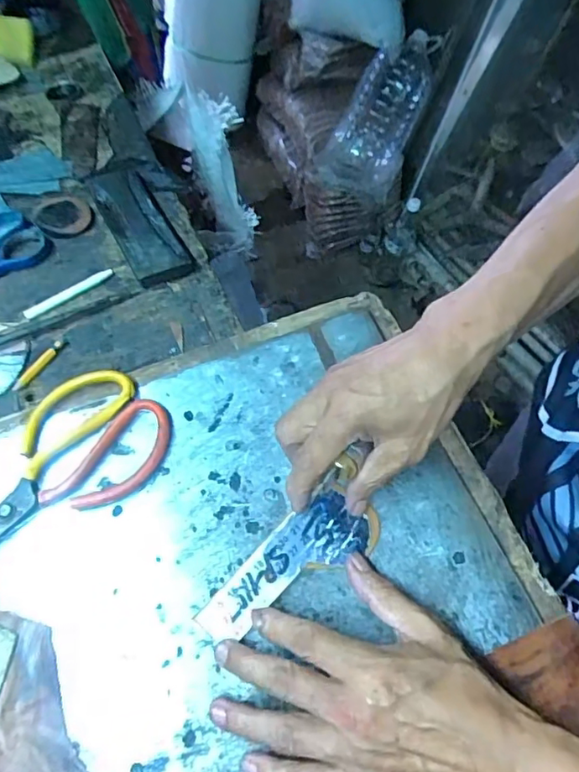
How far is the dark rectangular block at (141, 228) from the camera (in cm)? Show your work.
Endpoints: (105, 171), (173, 280)
Physical size ≈ 12.7 cm
Size in pixels = √((173 - 105)² + (280 - 171)²) = 128 px
Focal length ≈ 540 px
Depth = focal length · physical size / size in pixels = 540 · 12.7 / 128 = 53.6 cm
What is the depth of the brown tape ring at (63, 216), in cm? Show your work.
Endpoints: (31, 216), (95, 216)
Physical size ≈ 6.4 cm
Size in pixels = 95 - 31 = 64 px
Depth = focal length · physical size / size in pixels = 540 · 6.4 / 64 = 54.0 cm
